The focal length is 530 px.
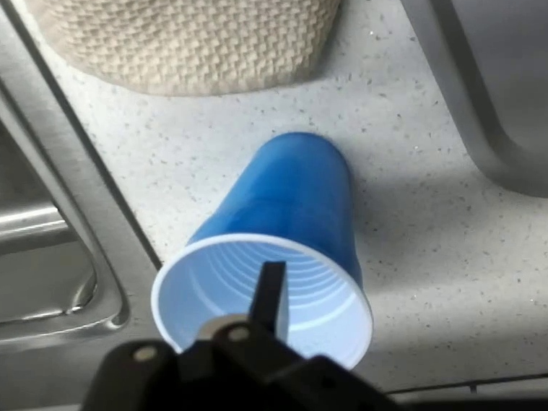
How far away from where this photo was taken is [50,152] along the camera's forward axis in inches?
13.08

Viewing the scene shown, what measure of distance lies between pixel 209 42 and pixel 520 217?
207 millimetres

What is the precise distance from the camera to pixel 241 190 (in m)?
0.24

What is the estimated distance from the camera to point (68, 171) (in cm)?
33.8

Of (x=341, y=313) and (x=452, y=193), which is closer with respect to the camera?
(x=341, y=313)

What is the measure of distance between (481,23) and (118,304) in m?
0.31

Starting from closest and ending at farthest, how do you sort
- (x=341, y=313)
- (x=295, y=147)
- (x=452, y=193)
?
(x=341, y=313) → (x=295, y=147) → (x=452, y=193)

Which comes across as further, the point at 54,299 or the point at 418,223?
the point at 54,299

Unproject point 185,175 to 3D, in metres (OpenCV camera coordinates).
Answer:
(-0.053, -0.018, 0.329)

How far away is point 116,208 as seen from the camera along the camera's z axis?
0.35m

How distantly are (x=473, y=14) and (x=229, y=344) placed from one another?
211mm

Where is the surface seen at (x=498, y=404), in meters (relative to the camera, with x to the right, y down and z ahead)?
(0.039, 0.035, 0.088)

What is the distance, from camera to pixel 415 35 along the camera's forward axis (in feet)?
0.80

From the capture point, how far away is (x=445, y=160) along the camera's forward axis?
295 mm

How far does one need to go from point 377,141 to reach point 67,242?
0.33m

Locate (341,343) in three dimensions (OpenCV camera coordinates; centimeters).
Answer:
(3.1, 6.3, 23.5)

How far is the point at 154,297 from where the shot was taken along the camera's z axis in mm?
214

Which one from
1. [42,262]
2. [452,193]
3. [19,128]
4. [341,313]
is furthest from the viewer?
[42,262]

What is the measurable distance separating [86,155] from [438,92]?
208 mm

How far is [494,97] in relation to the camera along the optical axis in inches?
10.51

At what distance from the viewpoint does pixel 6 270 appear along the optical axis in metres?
0.51

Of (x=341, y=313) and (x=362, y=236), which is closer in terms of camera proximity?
(x=341, y=313)

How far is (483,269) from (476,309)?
0.120 ft
